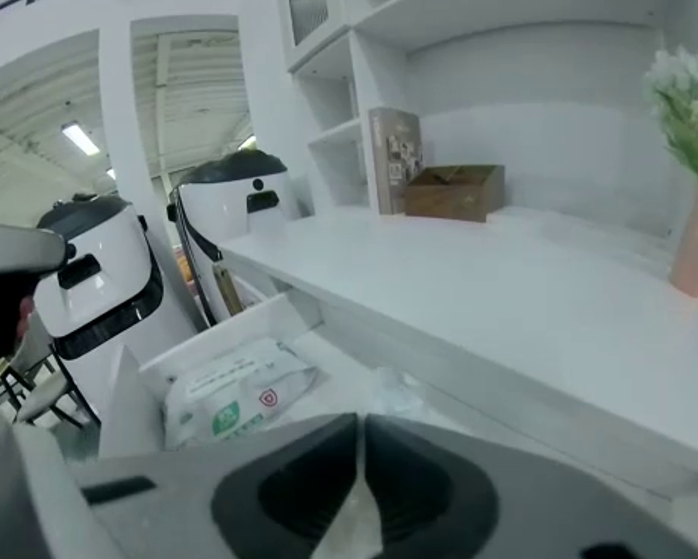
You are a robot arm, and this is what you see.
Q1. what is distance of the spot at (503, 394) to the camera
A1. 16.4 centimetres

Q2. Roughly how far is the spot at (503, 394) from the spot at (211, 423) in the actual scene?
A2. 28.8 centimetres

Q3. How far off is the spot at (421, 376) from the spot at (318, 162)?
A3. 74.3 centimetres

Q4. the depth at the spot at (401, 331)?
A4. 17.3 centimetres

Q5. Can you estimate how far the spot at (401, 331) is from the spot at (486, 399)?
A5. 11.9 centimetres

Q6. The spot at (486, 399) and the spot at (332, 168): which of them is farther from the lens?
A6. the spot at (332, 168)

